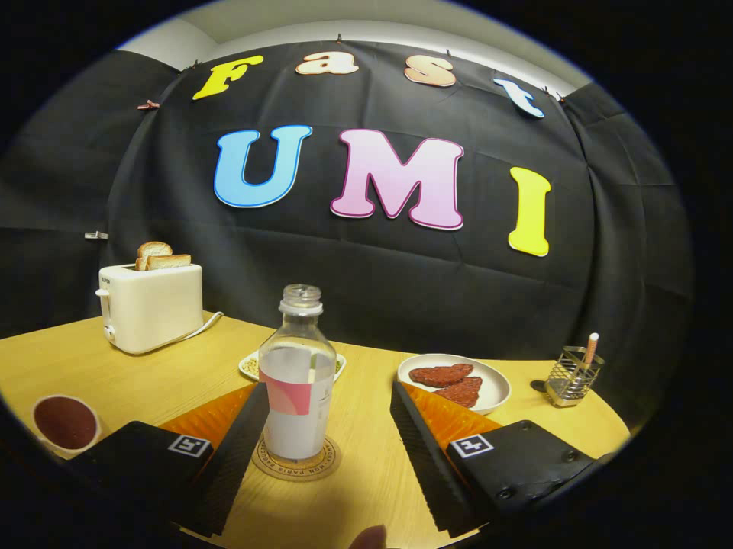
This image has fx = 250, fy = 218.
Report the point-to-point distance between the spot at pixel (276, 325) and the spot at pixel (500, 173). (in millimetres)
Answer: about 805 mm
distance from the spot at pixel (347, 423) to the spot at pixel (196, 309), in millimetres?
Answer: about 417 mm
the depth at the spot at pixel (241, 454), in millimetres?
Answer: about 69 mm
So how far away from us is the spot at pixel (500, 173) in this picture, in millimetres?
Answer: about 580 mm
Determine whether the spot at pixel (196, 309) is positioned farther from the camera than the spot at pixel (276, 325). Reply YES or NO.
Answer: NO
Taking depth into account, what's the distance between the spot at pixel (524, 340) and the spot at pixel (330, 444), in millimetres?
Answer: about 675 mm
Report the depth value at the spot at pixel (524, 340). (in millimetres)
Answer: about 618 mm
